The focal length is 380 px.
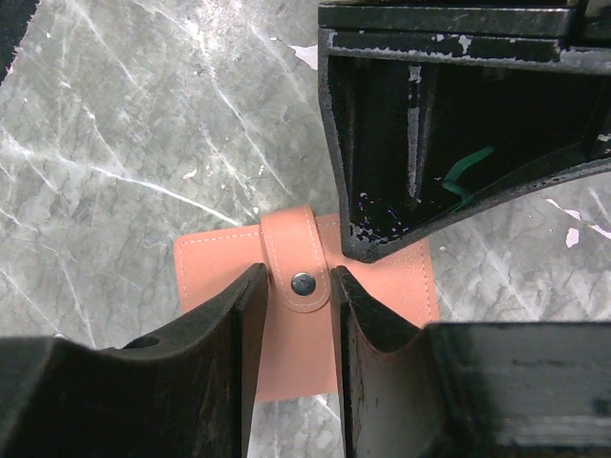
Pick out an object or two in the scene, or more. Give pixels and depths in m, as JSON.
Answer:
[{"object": "shiny metal snap", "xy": [304, 282], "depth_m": 0.152}, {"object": "table", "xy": [115, 124], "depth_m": 0.164}, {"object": "card holder", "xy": [391, 296], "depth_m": 0.153}]

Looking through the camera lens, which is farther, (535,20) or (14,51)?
(14,51)

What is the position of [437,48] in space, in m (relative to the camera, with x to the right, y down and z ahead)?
(0.025, -0.036, 0.075)

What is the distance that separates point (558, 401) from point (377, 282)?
12.4 cm

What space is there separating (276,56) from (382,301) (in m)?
0.112

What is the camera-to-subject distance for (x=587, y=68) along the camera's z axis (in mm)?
66

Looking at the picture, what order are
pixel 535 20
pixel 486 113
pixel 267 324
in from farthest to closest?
pixel 267 324 → pixel 486 113 → pixel 535 20

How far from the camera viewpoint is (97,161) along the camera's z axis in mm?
165

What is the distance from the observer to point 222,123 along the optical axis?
164 millimetres

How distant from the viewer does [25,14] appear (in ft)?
0.520

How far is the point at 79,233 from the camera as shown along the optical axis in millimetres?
169

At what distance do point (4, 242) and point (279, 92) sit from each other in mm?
143

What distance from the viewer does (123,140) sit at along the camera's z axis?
0.164m

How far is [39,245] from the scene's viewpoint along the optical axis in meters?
0.170

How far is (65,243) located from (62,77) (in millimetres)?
73

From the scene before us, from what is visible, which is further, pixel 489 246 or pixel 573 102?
pixel 489 246

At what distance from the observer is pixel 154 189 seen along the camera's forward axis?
0.167 m

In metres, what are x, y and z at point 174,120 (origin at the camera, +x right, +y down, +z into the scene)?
(-0.061, -0.046, 0.163)
